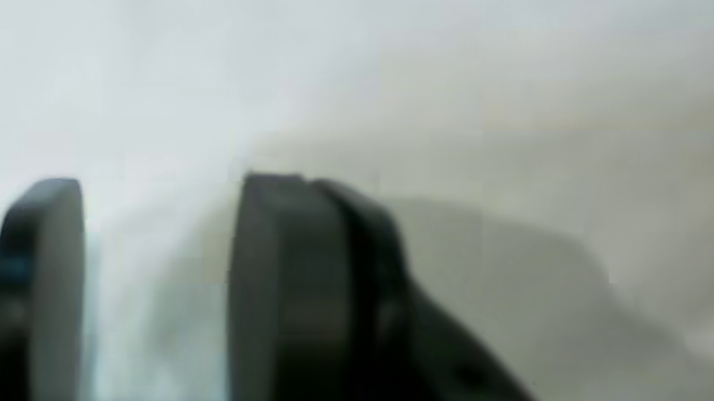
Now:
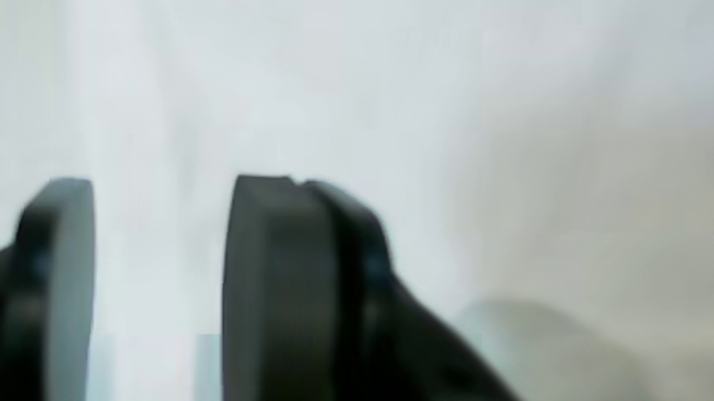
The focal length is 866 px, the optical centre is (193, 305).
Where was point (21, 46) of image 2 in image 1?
out of view
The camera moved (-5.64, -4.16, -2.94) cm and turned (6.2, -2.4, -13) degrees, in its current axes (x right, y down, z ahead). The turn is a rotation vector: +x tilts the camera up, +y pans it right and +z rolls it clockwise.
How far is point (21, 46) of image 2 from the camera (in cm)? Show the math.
Same point in image 1: out of view, so can't triangulate
Depth ≈ 20.5 cm
